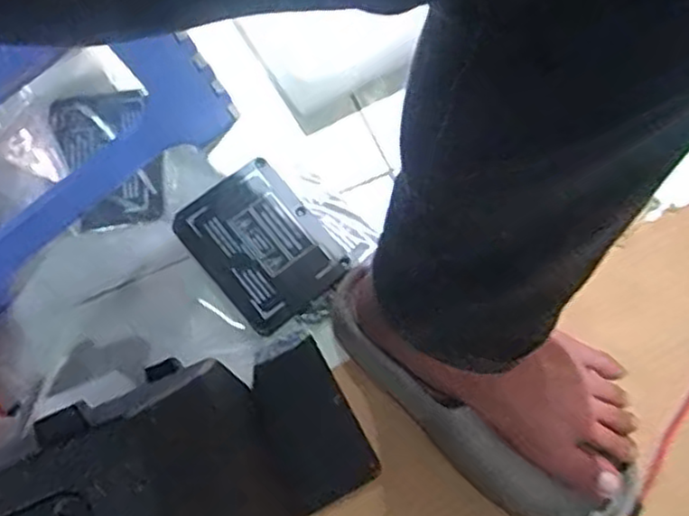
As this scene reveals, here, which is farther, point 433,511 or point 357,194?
point 357,194

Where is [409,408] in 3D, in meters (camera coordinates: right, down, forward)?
(0.053, 0.122, 0.580)

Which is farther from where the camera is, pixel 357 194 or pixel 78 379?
pixel 357 194

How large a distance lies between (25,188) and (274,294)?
261mm

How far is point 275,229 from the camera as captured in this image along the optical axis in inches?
25.26

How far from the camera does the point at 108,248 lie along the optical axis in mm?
652

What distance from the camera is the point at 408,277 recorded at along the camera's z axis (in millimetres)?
450

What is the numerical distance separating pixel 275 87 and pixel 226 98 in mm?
57

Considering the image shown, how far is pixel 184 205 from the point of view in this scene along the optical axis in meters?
0.671

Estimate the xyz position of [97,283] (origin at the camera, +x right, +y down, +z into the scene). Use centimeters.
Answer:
(-22.1, 2.3, 64.3)

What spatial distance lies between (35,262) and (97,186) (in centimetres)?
8.7

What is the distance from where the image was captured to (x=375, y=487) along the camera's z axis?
0.570 meters

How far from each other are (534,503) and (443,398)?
0.101 m

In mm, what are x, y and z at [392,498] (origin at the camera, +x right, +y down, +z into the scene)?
(38, 193, 575)

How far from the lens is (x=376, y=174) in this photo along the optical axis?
26.29 inches

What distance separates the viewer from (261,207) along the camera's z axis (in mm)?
647

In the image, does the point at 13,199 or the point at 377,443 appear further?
the point at 13,199

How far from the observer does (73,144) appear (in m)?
0.678

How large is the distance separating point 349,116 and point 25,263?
32.3 centimetres

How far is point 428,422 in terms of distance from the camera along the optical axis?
1.864ft

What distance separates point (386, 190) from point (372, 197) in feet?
0.047
